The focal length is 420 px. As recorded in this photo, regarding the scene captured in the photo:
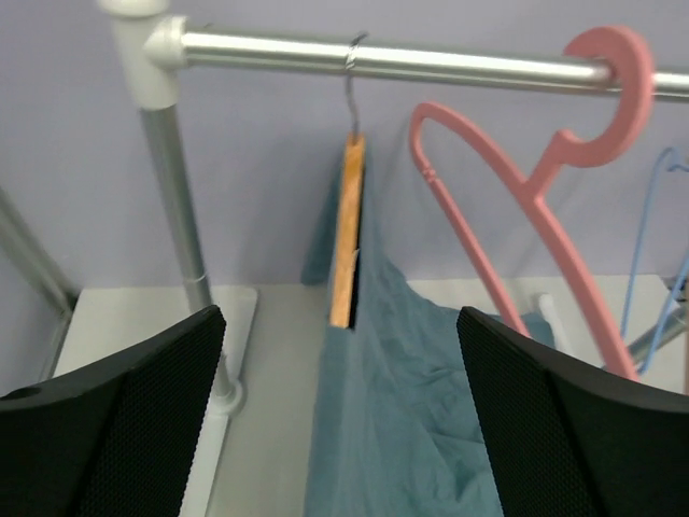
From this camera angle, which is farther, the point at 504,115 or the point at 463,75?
the point at 504,115

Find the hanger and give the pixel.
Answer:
(345,226)

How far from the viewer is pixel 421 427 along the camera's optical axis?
0.603m

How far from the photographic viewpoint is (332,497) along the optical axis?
23.8 cm

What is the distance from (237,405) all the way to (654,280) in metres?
0.833

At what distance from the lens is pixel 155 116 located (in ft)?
0.776

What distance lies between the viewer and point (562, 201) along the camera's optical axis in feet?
2.125

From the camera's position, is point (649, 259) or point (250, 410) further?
point (649, 259)

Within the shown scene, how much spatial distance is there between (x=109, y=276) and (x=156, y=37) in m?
0.569

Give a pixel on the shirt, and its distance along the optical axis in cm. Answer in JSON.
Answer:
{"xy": [409, 409], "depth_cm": 62.1}

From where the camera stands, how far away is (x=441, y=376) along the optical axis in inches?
25.90

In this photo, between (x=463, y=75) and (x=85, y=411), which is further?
(x=463, y=75)

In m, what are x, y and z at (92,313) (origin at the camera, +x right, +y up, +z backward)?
(-0.405, -0.082, -0.663)

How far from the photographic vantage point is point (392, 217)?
63.1cm

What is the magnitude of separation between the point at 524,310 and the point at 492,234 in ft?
0.558

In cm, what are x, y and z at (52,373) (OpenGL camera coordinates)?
(-43.2, -16.3, -60.9)

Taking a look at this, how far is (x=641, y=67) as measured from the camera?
210mm

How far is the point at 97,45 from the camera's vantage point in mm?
395
